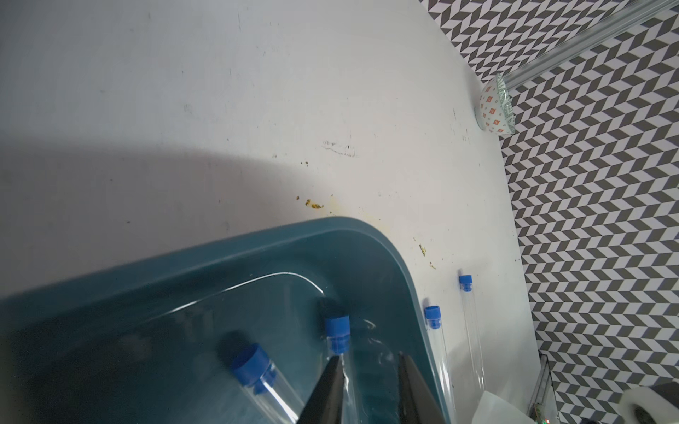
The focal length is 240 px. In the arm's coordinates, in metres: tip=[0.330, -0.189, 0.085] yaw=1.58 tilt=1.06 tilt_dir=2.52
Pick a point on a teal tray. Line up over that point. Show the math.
Teal tray: pixel (126, 339)
Where the gripper would land: (275, 341)
Gap right in the image ≈ -0.067 m
Gap up in the image ≈ 0.007 m
Image right, in the arm's axes = (cos(yaw), sin(yaw)) = (cos(1.58), sin(1.58)) = (-0.009, 1.000)
Image up, in the arm's axes = (-sin(yaw), cos(yaw)) = (-1.000, -0.009)
Move = gap right × image right + gap up × image up = -0.067 × (-0.009, 1.000) + 0.007 × (-1.000, -0.009) = (-0.006, -0.067) m
Target = tip + move = (0.330, -0.189) + (-0.006, -0.067) = (0.324, -0.256) m
Length of the move = √((-0.006)² + (-0.067)²) = 0.067 m
Lined up to begin with (within 0.02 m)? 0.067 ≥ 0.02, so no
